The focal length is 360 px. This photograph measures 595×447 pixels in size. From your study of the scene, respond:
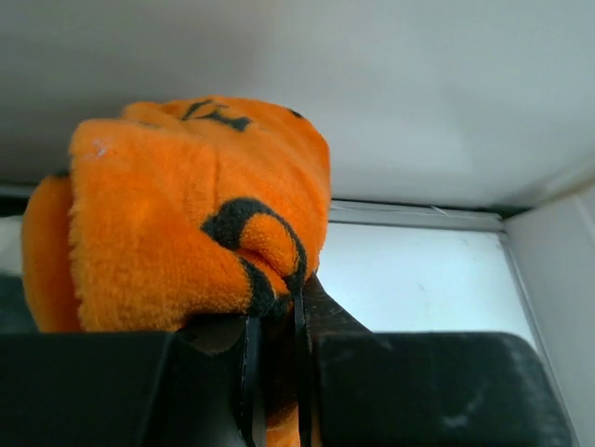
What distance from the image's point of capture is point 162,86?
35.7 centimetres

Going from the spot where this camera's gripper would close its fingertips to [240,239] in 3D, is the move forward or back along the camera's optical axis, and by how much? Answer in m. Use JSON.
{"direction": "back", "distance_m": 0.031}

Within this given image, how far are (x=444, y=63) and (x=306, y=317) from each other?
0.39 m

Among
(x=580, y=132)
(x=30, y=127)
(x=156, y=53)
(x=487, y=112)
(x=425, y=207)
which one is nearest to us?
(x=156, y=53)

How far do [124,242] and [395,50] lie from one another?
0.35 metres

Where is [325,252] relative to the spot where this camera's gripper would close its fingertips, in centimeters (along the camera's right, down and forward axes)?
(4.8, 2.3, 45.2)

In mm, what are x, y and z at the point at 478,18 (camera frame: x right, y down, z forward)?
(167, -196, 336)

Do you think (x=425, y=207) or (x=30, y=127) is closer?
(x=30, y=127)

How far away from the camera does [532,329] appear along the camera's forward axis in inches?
30.06

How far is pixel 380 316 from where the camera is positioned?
59.9 cm

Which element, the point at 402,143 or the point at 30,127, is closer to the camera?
the point at 30,127

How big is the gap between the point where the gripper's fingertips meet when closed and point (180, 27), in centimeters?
25.6

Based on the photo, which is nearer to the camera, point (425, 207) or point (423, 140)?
point (423, 140)

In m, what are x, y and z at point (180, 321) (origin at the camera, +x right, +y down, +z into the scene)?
(-0.035, 0.027, 0.106)

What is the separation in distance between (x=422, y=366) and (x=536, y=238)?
96.0cm

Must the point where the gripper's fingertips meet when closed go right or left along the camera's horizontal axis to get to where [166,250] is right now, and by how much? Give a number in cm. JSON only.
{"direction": "left", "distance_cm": 3.3}

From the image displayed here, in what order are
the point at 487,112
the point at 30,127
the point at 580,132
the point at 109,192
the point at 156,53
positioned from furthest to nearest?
the point at 580,132
the point at 487,112
the point at 30,127
the point at 156,53
the point at 109,192

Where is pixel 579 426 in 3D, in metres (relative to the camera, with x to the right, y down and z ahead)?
(0.550, 0.389, 0.711)

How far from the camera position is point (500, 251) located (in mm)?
800

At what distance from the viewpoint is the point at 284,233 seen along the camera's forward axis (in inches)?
4.94

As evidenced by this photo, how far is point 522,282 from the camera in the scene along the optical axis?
0.81 meters

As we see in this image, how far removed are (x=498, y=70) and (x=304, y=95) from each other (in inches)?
8.77

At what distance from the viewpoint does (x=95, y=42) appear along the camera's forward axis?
302 mm

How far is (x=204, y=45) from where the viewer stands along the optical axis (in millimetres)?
320

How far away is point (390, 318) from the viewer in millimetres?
606

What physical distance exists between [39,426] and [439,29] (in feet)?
1.33

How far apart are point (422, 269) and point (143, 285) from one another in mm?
643
